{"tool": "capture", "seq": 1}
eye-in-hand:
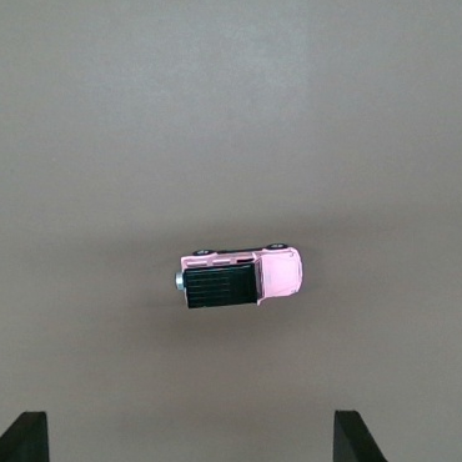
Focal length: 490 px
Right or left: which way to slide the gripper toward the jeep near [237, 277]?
Right
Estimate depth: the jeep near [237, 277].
45.5 cm
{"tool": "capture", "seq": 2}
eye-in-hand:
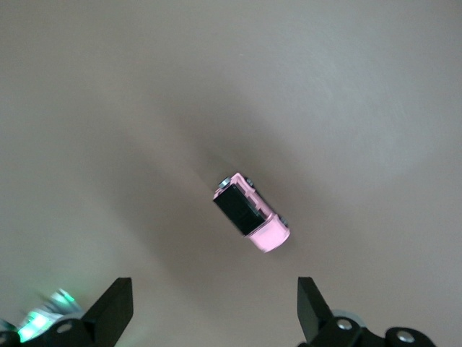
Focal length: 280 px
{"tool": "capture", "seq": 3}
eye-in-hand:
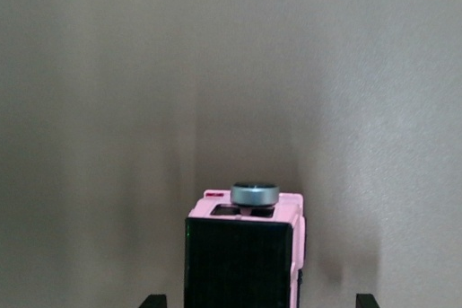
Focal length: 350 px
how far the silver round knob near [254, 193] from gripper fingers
6.0 cm
